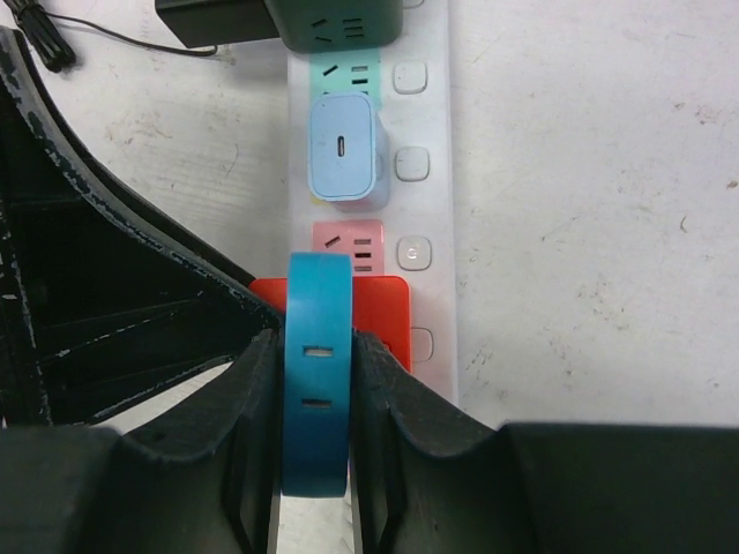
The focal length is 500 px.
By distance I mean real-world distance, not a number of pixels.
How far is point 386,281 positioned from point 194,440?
11.6cm

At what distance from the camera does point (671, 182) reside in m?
0.259

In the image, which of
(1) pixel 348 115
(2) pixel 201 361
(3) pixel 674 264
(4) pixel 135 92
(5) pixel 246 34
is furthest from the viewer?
(4) pixel 135 92

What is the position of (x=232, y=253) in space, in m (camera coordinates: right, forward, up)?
(-0.076, 0.272, 0.013)

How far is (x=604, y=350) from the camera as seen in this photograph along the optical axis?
0.847 ft

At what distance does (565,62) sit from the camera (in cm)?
26.4

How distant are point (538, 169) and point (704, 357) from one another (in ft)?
0.397

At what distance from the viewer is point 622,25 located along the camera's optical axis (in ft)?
0.862

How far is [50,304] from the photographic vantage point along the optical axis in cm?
12.2

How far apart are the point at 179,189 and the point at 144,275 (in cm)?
15.4

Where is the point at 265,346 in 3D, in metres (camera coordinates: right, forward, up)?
(-0.025, 0.120, -0.017)

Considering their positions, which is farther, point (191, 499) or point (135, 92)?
point (135, 92)

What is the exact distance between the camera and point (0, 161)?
0.100m

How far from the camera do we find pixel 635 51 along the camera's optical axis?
0.859 feet

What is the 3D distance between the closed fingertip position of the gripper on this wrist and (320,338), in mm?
29

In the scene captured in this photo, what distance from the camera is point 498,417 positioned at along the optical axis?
0.854ft

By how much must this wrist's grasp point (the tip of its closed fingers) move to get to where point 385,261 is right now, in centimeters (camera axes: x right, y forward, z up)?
(2.3, 8.8, 2.5)

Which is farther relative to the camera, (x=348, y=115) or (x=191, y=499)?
(x=348, y=115)

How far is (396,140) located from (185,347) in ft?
0.463

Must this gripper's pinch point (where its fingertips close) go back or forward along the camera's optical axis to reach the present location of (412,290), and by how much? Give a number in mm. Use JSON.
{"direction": "forward", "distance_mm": 88}

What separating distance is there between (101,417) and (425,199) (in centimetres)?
16.3

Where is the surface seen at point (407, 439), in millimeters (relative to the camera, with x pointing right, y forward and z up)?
(5, 67, -22)

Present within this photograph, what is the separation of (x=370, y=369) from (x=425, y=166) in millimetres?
152

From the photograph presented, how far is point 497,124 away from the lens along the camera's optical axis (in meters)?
0.265

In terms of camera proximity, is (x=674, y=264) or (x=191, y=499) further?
(x=674, y=264)

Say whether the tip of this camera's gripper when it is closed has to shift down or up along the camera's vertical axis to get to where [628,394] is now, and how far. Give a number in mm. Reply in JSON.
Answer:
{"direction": "down", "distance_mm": 40}

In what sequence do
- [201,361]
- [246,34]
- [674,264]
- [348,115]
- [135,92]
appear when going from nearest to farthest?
[201,361], [348,115], [246,34], [674,264], [135,92]
